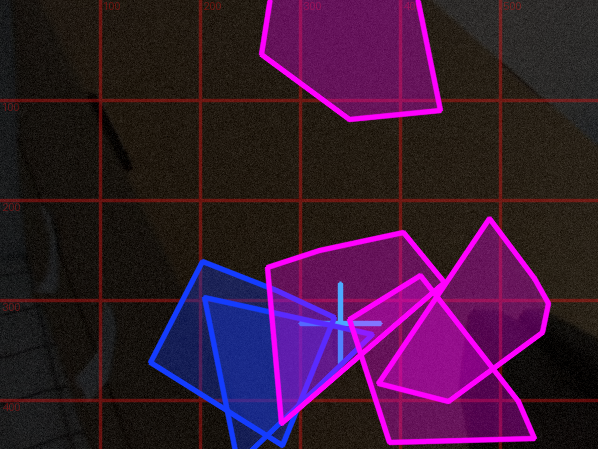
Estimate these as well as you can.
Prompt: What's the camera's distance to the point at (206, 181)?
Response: 22.0 cm

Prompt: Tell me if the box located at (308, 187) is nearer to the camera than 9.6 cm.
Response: no

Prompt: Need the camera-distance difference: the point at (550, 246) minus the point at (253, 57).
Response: -4.3 cm

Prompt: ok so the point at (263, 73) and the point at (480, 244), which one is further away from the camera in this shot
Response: the point at (263, 73)

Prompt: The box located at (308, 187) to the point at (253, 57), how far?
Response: 9.7 cm

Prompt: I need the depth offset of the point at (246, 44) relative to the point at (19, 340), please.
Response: -16.7 cm

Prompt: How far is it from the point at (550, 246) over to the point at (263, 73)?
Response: 15.8 cm

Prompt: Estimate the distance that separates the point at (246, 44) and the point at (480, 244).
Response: 16.0 cm

